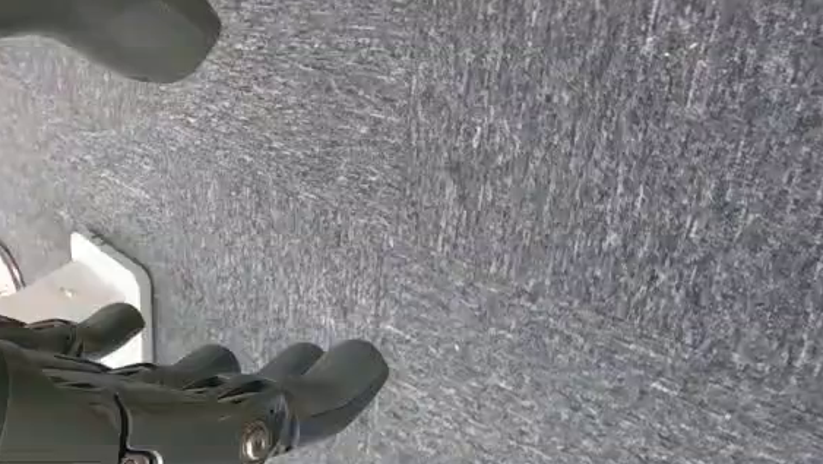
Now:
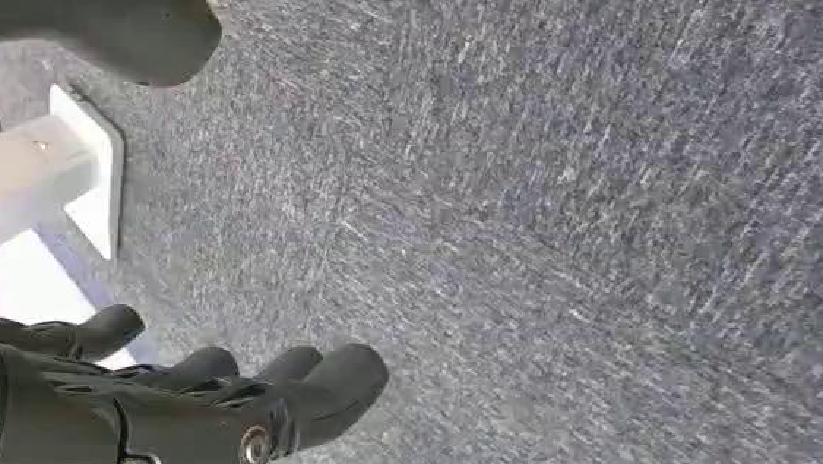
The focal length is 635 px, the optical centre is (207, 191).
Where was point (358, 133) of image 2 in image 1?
[387, 233]
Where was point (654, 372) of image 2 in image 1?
[767, 442]
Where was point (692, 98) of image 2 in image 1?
[719, 144]
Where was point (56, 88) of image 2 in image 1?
[76, 235]
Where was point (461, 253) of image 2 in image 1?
[518, 340]
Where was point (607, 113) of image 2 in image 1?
[636, 172]
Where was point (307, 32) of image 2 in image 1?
[318, 143]
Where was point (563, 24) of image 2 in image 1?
[569, 94]
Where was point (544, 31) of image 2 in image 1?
[552, 104]
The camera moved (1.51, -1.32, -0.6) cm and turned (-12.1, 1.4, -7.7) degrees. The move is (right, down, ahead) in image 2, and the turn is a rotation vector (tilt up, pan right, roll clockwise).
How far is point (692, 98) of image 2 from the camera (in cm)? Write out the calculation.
Same point in image 1: (719, 144)
Lens distortion: small
Corrected for the turn = (719, 144) rotated by (12.1, -1.4, 7.7) degrees = (718, 78)
Shift in x = 718 - 692 = 26 px
Pixels from centre = 718 - 207 = 511 px
Depth = (focal length · move right - pixels from centre · move ahead) / shift = (635 · 1.51 - 511 · (-0.6)) / 26 = (958.85 - (-306.6)) / 26 = 1265.45 / 26 = 48.7 cm
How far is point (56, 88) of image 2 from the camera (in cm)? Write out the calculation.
Same point in image 1: (76, 235)
Lens distortion: small
Corrected for the turn = (76, 235) rotated by (12.1, -1.4, 7.7) degrees = (63, 81)
Shift in x = 63 - 56 = 7 px, too small to triangulate
Depth ≈ 137.8 cm
